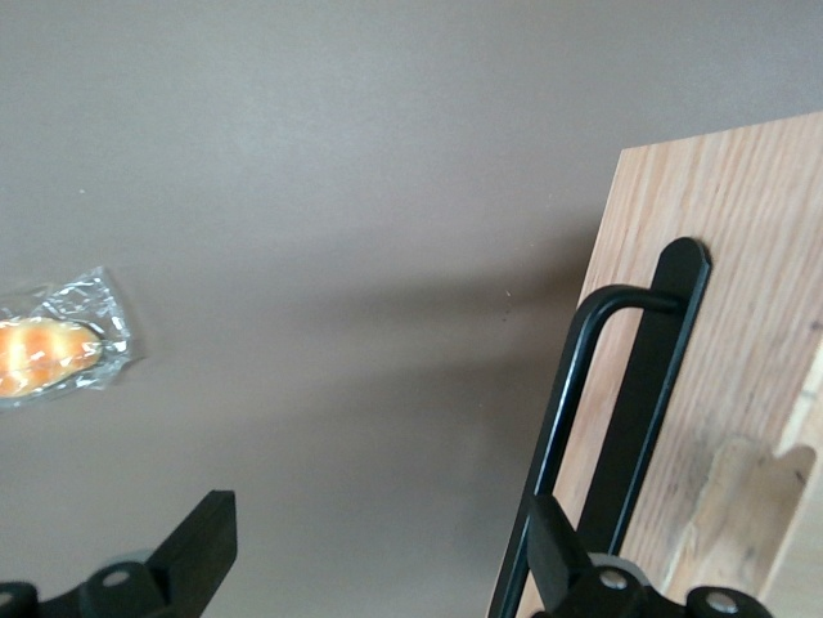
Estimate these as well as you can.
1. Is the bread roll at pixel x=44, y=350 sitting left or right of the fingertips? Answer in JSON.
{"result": "left"}
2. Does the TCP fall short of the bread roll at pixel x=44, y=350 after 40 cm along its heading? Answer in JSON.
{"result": false}
